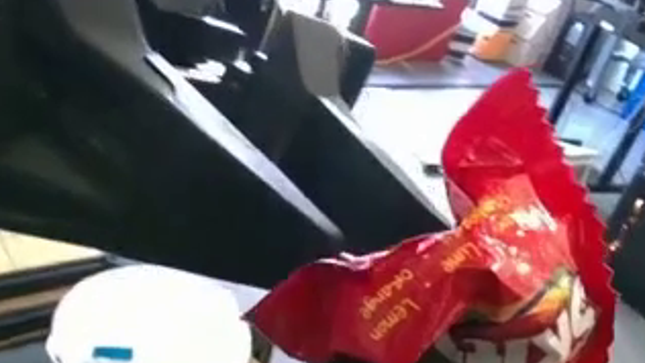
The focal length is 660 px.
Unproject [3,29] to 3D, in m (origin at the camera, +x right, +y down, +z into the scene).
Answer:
(-0.055, -0.026, 0.118)

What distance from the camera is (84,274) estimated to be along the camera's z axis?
0.702 meters

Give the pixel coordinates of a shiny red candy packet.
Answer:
(509, 304)

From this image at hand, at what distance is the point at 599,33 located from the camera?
12.249 feet

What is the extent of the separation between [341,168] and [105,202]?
0.057 m

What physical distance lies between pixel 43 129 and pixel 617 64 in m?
5.831

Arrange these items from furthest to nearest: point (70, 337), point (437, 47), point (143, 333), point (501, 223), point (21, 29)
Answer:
point (437, 47), point (143, 333), point (70, 337), point (21, 29), point (501, 223)

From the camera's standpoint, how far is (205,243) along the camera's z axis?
0.384 feet

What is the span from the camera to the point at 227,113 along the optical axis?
0.184 metres

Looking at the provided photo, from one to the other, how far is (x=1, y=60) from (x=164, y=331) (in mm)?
485

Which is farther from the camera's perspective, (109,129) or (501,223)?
(109,129)

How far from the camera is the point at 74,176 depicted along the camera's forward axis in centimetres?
12.6

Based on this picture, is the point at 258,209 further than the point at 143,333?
No

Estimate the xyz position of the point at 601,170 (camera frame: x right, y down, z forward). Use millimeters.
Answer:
(1558, -58, 3688)

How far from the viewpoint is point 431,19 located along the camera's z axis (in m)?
5.024

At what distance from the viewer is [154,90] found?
116mm

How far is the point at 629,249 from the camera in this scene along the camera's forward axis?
2844 mm
